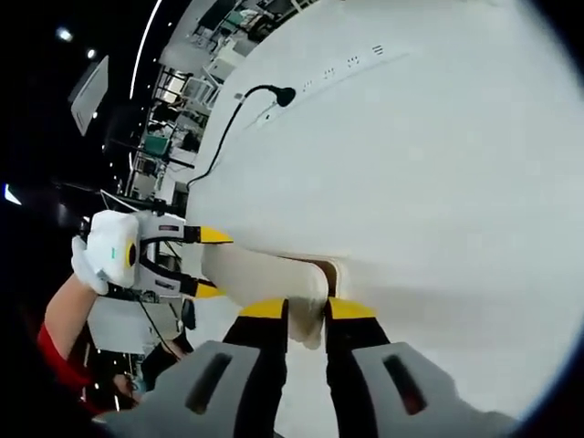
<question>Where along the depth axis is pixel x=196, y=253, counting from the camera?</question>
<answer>Around 45.8 cm.</answer>
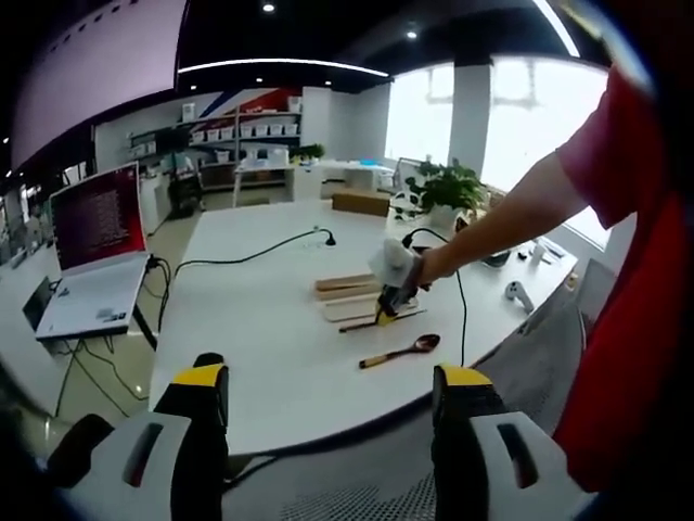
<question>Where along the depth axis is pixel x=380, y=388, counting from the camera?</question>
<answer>Around 35.2 cm.</answer>
